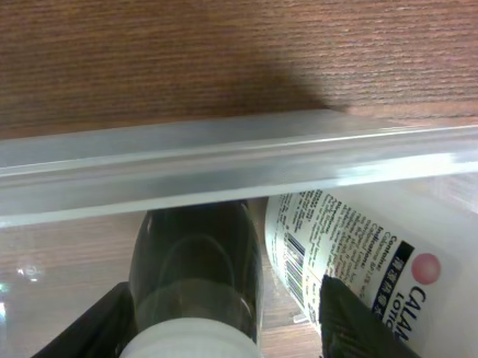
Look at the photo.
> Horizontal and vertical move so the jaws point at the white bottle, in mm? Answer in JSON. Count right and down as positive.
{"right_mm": 46, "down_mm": -25}
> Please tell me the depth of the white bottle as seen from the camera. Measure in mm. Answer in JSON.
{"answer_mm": 66}
